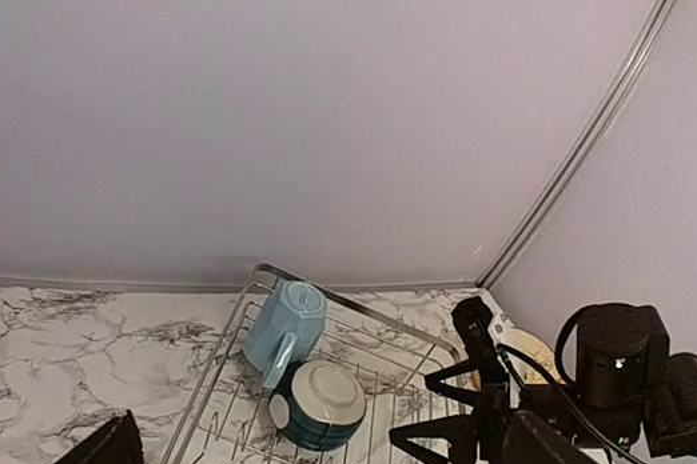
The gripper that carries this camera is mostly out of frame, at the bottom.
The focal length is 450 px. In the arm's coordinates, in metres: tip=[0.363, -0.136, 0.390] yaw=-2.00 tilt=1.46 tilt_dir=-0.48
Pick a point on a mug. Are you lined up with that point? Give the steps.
Mug: pixel (286, 332)
Going straight down, the gripper lands: below the picture
Error right in the picture ~ 0.077 m
Error up in the picture ~ 0.301 m
Picture right, in the arm's axes = (cos(yaw), sin(yaw)) = (cos(-2.00), sin(-2.00)) = (-0.416, -0.909)
Picture up, in the arm's axes = (-sin(yaw), cos(yaw)) = (0.909, -0.416)
Move = error right * picture right + error up * picture up = 0.077 * (-0.416, -0.909) + 0.301 * (0.909, -0.416) = (0.242, -0.195) m
Target = tip + move = (0.363, -0.136) + (0.242, -0.195) = (0.605, -0.331) m
Distance to move = sqrt(0.242**2 + (-0.195)**2) = 0.311 m
Lined up (within 0.02 m)? 0.311 >= 0.02, so no
